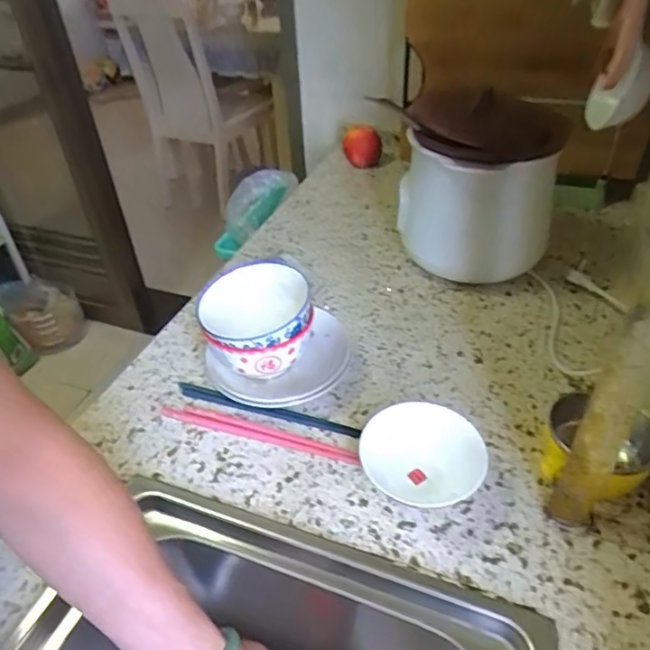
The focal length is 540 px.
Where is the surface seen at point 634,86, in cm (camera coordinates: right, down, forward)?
(22.6, -17.4, 39.6)

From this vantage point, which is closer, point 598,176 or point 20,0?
point 598,176

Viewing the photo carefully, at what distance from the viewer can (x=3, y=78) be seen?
1.418 metres

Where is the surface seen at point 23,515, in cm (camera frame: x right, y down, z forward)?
(-19.3, 12.2, 34.8)

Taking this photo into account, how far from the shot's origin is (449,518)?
49.8cm

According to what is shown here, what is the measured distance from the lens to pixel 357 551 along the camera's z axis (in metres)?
0.475

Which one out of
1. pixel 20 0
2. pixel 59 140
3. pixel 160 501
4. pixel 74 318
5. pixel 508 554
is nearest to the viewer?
pixel 508 554

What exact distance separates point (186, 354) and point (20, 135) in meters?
1.217

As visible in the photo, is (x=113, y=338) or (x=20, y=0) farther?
(x=113, y=338)

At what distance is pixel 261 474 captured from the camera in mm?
544

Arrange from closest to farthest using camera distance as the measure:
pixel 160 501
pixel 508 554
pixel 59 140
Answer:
1. pixel 508 554
2. pixel 160 501
3. pixel 59 140

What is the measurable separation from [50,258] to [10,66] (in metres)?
0.622

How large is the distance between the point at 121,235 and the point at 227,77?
1322 mm

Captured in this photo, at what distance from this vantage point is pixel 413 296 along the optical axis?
0.762 metres

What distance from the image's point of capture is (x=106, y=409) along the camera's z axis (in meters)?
0.623

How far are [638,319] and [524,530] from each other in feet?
0.801

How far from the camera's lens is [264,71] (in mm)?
2355

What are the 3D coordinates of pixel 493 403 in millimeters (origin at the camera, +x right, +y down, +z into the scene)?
(186, 86, 600)

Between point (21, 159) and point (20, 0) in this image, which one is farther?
point (21, 159)

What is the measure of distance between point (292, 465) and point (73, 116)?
4.346ft

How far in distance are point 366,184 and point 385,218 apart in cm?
14.6

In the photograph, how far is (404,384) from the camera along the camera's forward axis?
2.078 feet

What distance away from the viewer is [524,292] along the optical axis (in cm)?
76.0
